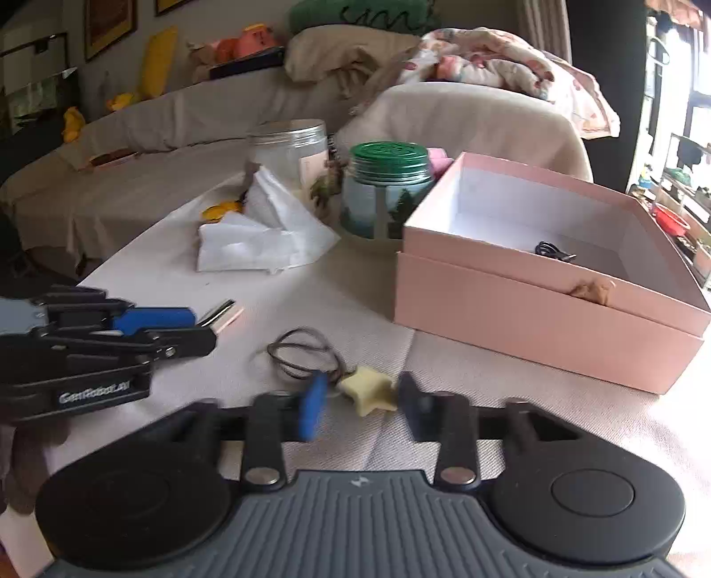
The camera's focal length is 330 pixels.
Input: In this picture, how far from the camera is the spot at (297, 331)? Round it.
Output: I'd estimate 21 centimetres.
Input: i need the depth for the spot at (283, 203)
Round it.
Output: About 27 centimetres.
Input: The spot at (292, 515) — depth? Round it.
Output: Roughly 5 centimetres from the viewpoint.
